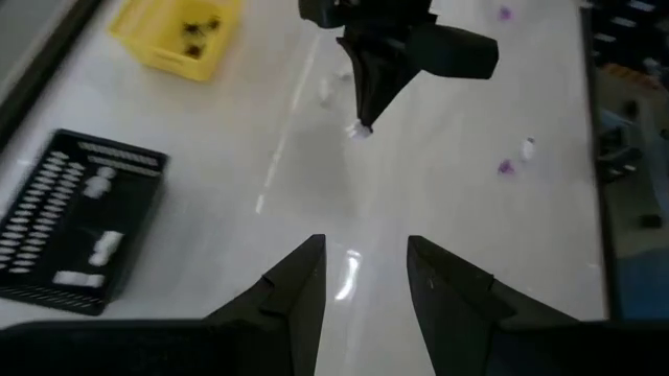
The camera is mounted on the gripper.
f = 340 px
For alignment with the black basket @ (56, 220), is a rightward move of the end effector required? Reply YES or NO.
NO
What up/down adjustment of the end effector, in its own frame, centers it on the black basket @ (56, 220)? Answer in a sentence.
The up/down move of the end effector in its own frame that lines it up with the black basket @ (56, 220) is 0.09 m down.
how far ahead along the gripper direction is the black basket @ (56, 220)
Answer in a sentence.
The fingertips would draw even with the black basket @ (56, 220) after a forward move of 0.21 m.
